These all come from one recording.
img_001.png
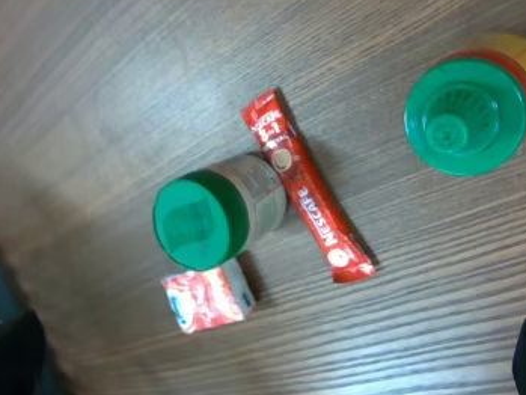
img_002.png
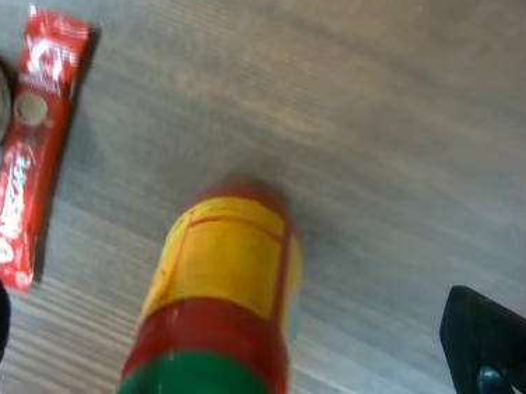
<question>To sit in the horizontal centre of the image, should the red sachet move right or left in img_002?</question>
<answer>right</answer>
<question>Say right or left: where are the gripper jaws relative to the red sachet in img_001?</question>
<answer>left</answer>
